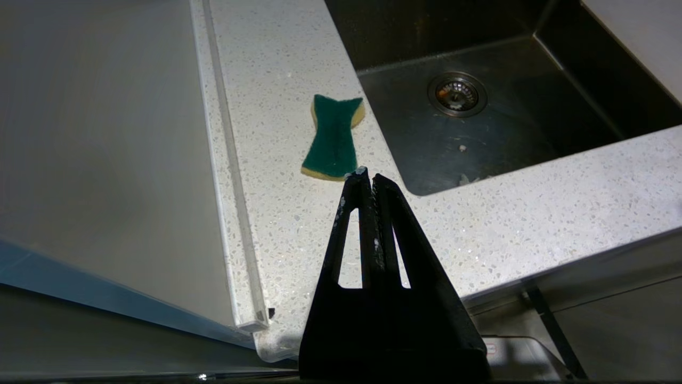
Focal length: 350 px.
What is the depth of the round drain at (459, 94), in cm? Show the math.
True span ≈ 11.1 cm
Endpoints: (428, 94), (486, 94)
Apparent span = 486 − 428 = 58 px
Depth = focal length × true span ÷ apparent span = 350 × 11.1 ÷ 58 = 67.0 cm
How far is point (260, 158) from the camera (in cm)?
35.6
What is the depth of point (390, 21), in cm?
62.4
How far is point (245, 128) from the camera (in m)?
0.374
